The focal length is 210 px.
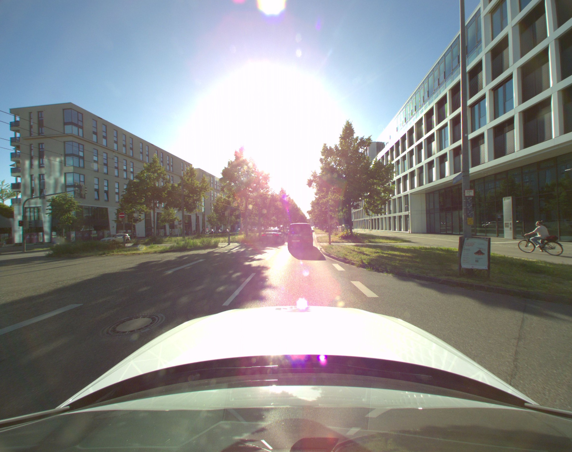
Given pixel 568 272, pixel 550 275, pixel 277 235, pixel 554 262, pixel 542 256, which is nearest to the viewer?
pixel 550 275

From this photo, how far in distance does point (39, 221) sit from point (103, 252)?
44.5 metres

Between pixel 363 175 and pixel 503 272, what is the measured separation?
15532 millimetres

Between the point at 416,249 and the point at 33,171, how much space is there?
62.6 metres

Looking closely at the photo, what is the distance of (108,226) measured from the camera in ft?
150

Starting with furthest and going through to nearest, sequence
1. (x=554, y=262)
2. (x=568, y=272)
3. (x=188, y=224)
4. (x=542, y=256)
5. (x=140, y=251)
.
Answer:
(x=188, y=224) → (x=140, y=251) → (x=542, y=256) → (x=554, y=262) → (x=568, y=272)

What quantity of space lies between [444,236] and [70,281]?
30.1 m

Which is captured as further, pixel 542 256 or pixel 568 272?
pixel 542 256

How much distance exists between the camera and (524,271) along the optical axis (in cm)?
702

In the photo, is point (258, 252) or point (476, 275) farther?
point (258, 252)

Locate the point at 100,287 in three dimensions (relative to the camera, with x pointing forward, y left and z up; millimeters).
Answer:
(5572, 4942, -1620)

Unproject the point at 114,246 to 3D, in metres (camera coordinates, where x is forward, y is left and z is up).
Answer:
(17.03, 13.98, -1.71)

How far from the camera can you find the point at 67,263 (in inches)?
381

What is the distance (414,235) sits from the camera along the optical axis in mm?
28577

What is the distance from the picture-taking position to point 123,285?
5.86 meters

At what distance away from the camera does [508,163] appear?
58.6 feet

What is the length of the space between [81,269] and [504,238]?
2953cm

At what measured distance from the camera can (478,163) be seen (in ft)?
68.9

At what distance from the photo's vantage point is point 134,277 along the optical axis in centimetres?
680

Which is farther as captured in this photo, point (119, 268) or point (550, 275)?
point (119, 268)

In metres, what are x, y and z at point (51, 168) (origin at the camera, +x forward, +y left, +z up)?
(39.46, 44.03, 10.14)

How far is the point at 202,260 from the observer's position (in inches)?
399

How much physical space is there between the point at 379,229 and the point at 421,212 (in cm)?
1799
